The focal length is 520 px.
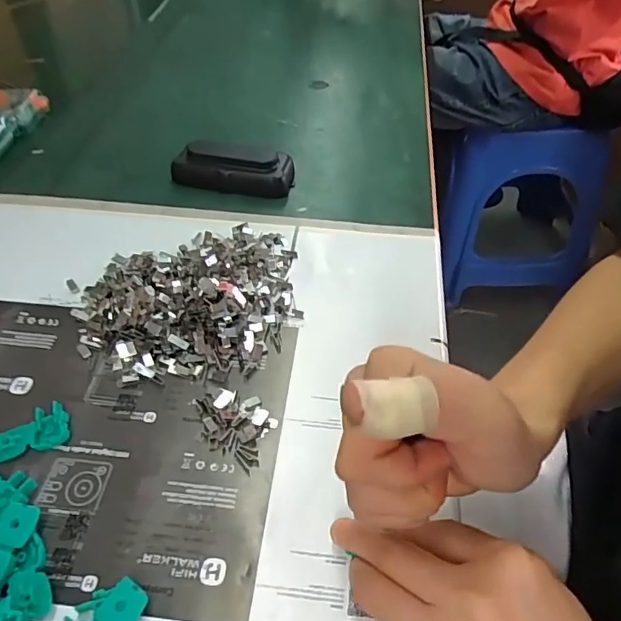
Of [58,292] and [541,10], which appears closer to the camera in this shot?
[58,292]

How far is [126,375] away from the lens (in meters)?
0.336

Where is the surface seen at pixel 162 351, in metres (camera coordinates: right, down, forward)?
(-0.098, 0.027, 0.344)

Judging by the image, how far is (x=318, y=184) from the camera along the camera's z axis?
48.0 cm

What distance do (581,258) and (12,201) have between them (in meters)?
1.190

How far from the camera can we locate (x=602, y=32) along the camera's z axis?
0.824m

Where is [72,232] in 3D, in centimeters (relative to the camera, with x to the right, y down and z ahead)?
(-19.8, -6.5, 43.3)

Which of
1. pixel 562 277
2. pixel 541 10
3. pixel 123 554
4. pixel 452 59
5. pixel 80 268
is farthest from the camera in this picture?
pixel 562 277

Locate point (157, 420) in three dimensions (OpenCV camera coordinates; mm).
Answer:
(-92, 66, 316)

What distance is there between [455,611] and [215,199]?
37.0cm

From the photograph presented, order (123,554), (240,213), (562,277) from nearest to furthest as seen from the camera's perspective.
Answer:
(123,554) < (240,213) < (562,277)

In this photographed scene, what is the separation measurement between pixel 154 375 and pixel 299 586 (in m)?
0.154

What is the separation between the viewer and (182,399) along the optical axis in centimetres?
32.7

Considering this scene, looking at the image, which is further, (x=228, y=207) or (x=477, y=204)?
(x=477, y=204)

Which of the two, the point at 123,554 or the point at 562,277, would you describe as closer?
the point at 123,554

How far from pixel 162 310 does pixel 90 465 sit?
0.354 feet

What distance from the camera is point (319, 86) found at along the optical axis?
60.0 centimetres

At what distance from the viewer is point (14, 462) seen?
0.296 meters

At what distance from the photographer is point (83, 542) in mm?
271

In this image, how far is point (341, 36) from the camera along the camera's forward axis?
0.815 metres

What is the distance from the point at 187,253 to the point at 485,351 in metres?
1.110

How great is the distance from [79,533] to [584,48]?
3.219ft

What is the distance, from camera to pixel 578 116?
948 mm
